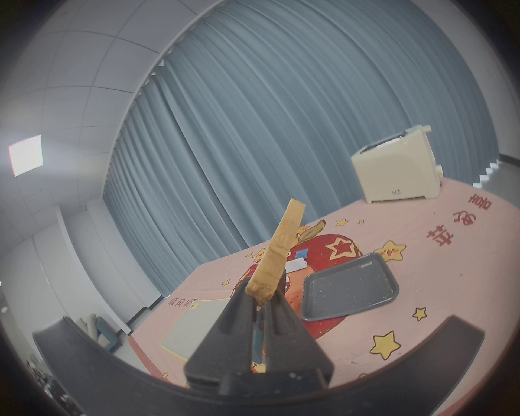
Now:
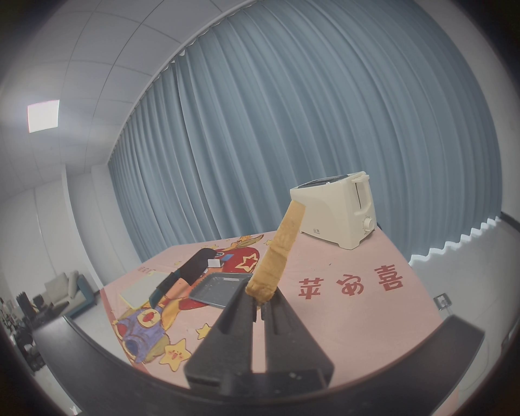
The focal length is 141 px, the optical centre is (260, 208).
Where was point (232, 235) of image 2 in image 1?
[259, 238]
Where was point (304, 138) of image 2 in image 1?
[317, 119]
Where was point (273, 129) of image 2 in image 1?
[283, 115]
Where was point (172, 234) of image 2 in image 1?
[188, 255]
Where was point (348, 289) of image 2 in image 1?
[467, 221]
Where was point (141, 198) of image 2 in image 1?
[146, 224]
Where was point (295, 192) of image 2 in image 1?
[363, 157]
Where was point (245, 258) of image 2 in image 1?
[332, 246]
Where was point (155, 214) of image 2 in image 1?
[164, 237]
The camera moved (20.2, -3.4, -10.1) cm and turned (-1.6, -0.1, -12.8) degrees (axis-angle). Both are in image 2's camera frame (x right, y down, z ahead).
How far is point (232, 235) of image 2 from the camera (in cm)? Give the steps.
Same point in image 1: (259, 238)
Lens distortion: small
Without the rotation = (259, 238) rotated by (1.6, 0.1, 12.8) degrees = (253, 233)
Shift in x = 253 - 232 = 21 px
Pixels from centre = 253 - 260 = -7 px
Depth = (focal length * move right - pixels from centre * move ahead) / shift = (141 * 20.2 - (-7) * (-10.1)) / 21 = (2848.2 - 70.7) / 21 = 2777.5 / 21 = 132.3 cm
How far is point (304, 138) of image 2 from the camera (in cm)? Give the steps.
Same point in image 1: (317, 119)
Lens distortion: too large to triangulate
Estimated depth ≈ 89.5 cm
